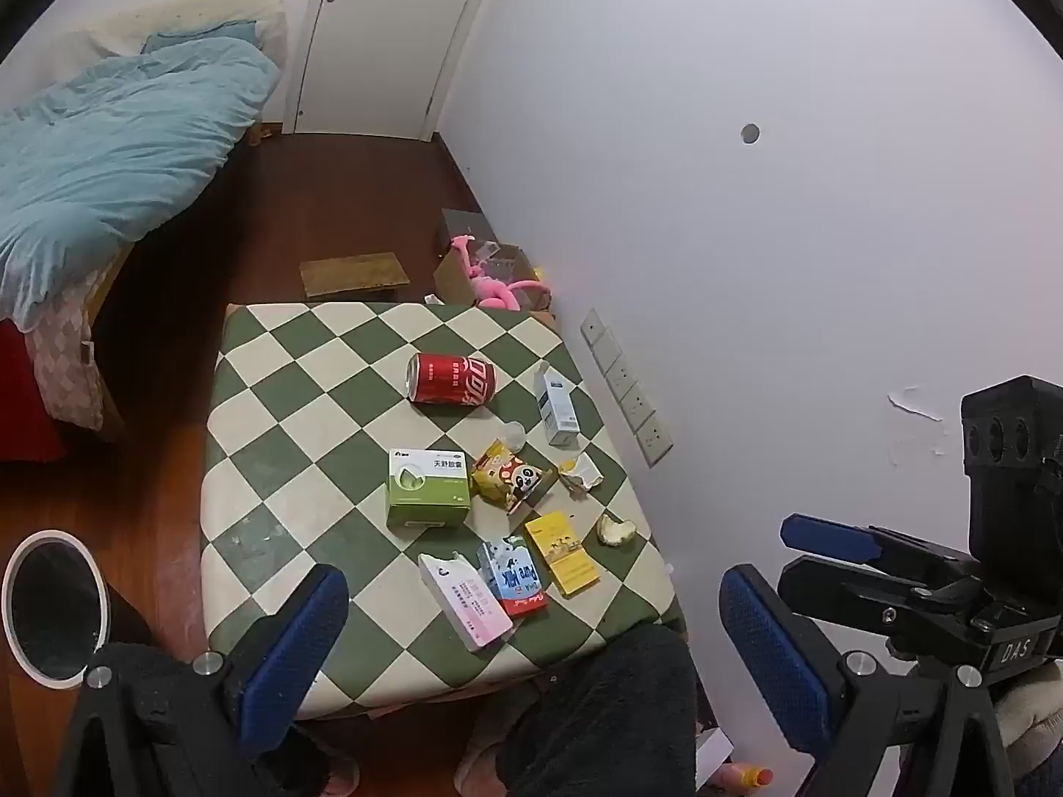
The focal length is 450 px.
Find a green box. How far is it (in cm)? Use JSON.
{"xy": [429, 489], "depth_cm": 46.1}
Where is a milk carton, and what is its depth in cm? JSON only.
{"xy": [517, 574], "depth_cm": 47.5}
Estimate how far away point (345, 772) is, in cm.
56.5
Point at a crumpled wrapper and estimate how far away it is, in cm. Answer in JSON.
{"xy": [581, 472], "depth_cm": 61.1}
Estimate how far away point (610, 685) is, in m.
0.439
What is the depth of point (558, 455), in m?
0.632
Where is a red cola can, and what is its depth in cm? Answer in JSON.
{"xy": [451, 379], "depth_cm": 56.8}
